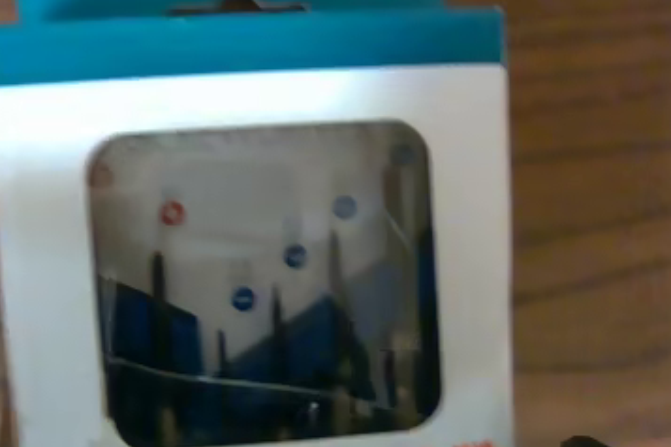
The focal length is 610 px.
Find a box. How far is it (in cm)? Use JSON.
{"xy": [245, 102], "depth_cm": 8.3}
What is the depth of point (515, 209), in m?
0.11
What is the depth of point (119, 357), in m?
0.09
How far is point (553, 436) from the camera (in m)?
0.12
